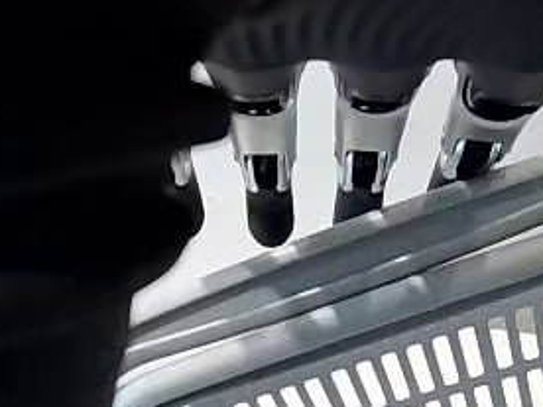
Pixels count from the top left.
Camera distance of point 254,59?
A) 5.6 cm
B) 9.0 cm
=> B)
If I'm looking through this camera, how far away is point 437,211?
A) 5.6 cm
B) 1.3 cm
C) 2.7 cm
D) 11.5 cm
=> D)
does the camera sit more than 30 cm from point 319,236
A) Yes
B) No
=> B)
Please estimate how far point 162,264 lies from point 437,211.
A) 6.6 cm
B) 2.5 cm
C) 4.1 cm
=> A)
